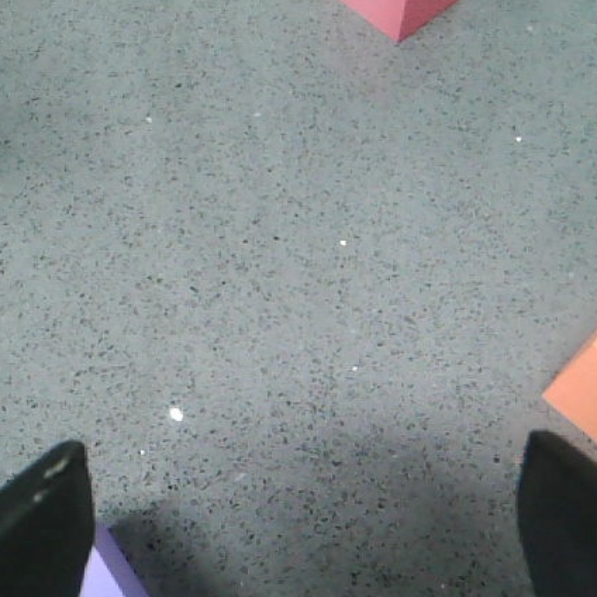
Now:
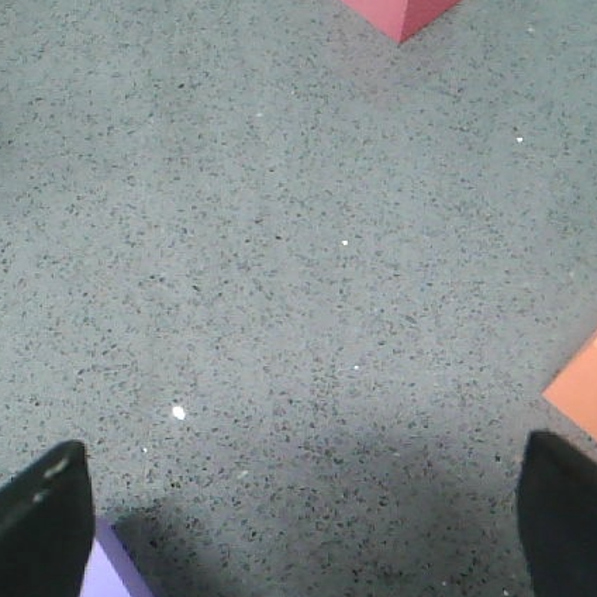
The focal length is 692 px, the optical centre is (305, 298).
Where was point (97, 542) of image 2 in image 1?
[95, 544]
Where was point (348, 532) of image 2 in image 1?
[346, 535]
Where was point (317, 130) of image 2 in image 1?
[315, 129]
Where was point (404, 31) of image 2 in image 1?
[403, 30]
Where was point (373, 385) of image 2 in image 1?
[372, 386]
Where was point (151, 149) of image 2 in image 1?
[148, 149]
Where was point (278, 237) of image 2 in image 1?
[276, 237]
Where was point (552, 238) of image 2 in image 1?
[551, 238]
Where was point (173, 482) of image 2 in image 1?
[171, 484]
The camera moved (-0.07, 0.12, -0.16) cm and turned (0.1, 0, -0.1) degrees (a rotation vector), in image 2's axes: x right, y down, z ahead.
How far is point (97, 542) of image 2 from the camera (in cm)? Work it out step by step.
In image 1: (95, 544)
Lens distortion: small
With the camera's turn undone = (95, 544) rotated by (-0.1, 0, 0.1) degrees = (94, 545)
Parallax in x = 94 - 97 = -3 px, too small to triangulate
Depth ≈ 22.9 cm
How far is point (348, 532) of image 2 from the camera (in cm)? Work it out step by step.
In image 1: (346, 535)
Lens distortion: small
With the camera's turn undone = (346, 535) rotated by (-0.1, 0, 0.1) degrees = (346, 536)
Parallax in y = 536 - 532 = 4 px, too small to triangulate
Depth ≈ 29.1 cm
